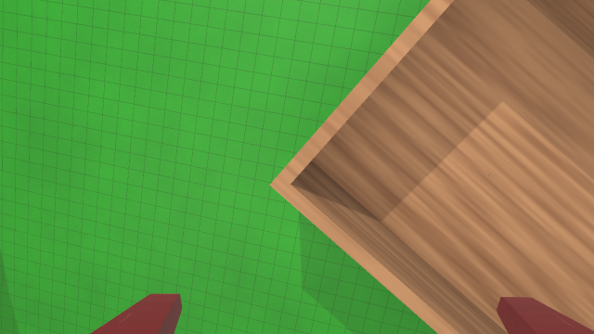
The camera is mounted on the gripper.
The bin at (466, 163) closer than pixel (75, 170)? yes
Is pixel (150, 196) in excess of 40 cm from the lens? no
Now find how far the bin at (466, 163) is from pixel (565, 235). 7.1 cm
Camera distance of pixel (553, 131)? 18.9 cm
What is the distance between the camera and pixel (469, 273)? 21.0 cm
